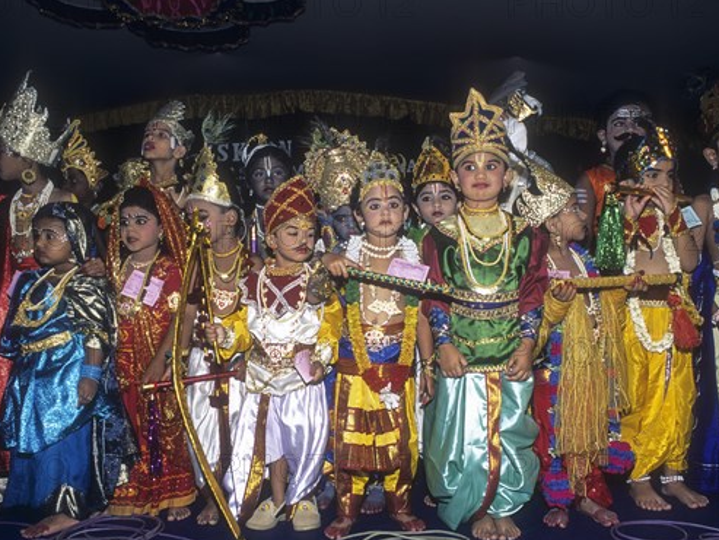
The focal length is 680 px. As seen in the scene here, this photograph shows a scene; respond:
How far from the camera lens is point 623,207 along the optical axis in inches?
150

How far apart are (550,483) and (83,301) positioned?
263 centimetres

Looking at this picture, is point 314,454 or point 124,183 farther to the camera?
point 124,183

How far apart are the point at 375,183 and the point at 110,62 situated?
15.1 ft

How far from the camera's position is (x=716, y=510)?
367 centimetres

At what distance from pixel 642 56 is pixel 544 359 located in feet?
14.4

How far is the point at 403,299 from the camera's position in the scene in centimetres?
354

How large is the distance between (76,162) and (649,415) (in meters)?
3.88

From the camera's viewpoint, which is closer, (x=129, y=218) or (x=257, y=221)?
(x=129, y=218)

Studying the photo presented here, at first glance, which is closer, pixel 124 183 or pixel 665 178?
pixel 665 178

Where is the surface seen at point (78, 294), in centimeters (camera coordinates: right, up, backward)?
(-146, -13, -353)

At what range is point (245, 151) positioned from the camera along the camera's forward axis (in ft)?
15.7

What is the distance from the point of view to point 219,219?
4.00 metres

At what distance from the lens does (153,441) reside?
12.0ft

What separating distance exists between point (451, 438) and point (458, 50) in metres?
4.62

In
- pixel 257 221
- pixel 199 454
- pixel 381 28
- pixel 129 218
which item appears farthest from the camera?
pixel 381 28

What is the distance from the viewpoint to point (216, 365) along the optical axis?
3.24 meters

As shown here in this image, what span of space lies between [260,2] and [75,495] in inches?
157

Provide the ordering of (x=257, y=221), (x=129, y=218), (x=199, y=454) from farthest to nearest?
(x=257, y=221)
(x=129, y=218)
(x=199, y=454)

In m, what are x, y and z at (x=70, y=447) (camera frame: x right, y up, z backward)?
(-1.51, -0.93, -3.54)

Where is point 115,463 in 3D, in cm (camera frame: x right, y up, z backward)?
(-131, -104, -365)

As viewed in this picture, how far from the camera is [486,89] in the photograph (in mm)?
8040

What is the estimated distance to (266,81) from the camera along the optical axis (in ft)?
25.2
